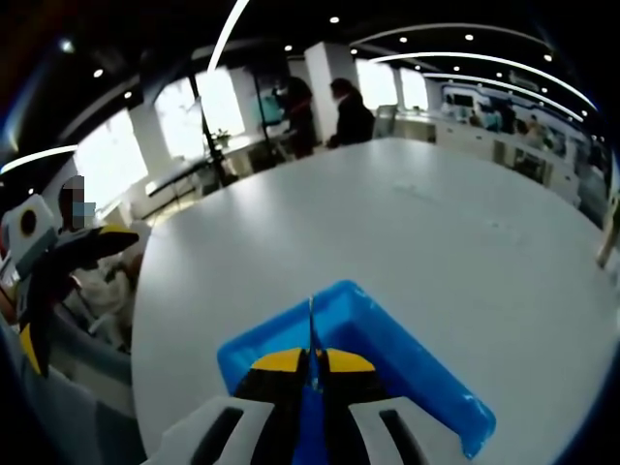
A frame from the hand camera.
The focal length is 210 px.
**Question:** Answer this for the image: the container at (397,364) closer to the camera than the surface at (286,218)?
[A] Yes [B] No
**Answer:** A

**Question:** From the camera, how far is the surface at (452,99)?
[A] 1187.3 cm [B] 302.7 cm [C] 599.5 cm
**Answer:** B

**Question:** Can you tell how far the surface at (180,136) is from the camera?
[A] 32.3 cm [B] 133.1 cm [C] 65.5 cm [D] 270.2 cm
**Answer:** D

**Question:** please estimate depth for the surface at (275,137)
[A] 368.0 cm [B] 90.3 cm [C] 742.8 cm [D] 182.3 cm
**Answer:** D

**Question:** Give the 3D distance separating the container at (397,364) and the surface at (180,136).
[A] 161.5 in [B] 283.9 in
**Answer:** A

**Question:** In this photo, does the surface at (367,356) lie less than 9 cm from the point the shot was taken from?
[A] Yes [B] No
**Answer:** B

